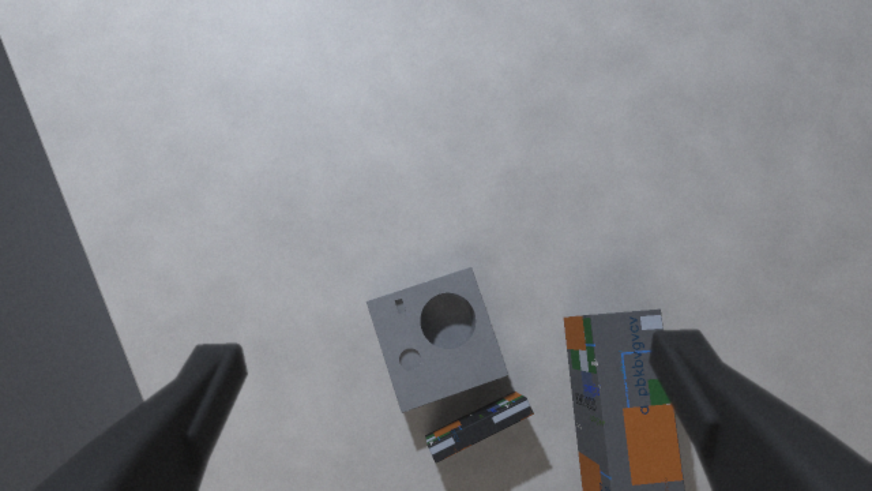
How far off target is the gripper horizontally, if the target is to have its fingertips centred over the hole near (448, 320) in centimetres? Approx. 3.1 centimeters
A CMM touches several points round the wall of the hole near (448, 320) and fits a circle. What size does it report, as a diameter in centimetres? Approx. 4.5 centimeters
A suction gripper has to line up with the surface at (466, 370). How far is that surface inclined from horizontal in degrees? Approx. 0 degrees
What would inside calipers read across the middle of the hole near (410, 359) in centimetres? Approx. 1.7 centimeters
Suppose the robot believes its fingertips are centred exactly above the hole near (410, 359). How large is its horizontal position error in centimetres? Approx. 1.6 centimeters
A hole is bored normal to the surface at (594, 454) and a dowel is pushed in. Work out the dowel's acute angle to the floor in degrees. Approx. 0 degrees
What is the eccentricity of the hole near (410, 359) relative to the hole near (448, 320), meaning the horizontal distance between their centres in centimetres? Approx. 4.3 centimeters
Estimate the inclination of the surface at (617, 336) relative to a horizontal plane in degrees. Approx. 0 degrees
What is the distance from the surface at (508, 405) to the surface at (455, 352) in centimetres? Approx. 5.8 centimeters
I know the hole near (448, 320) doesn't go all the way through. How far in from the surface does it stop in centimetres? Approx. 2.8 centimeters
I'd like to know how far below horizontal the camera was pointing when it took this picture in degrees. Approx. 81 degrees
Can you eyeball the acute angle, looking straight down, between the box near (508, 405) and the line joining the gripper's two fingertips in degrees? Approx. 23 degrees
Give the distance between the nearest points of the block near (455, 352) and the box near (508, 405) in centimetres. Approx. 1.9 centimeters
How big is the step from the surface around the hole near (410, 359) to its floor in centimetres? Approx. 0.4 centimeters
